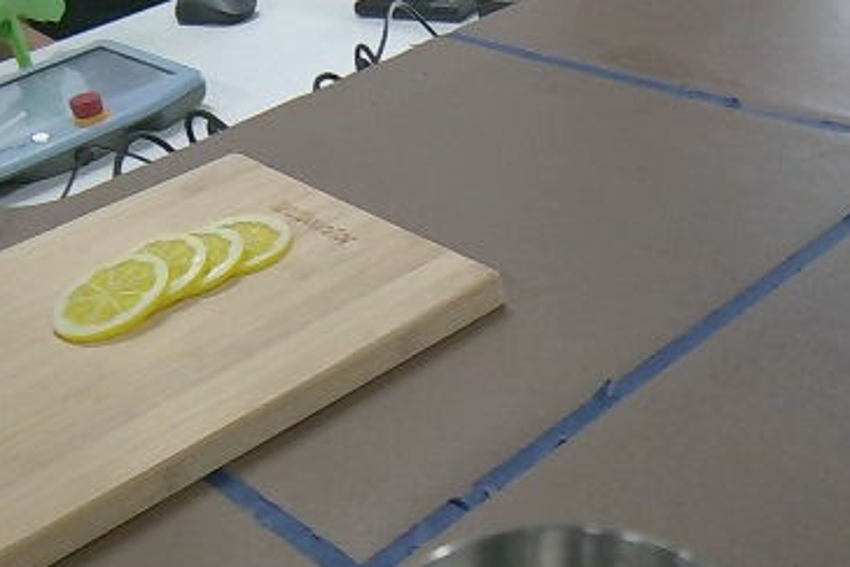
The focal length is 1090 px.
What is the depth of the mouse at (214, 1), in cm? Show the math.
Actual size ≈ 9.5 cm
Opposite edges: (176, 1), (255, 1)
Size in the image = 255 - 176 = 79 px
Distance = focal length × actual size / size in the image = 1090 × 9.5 / 79 = 131.1 cm
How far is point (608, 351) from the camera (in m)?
0.464
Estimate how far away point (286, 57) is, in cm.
113.3
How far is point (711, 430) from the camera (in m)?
0.413
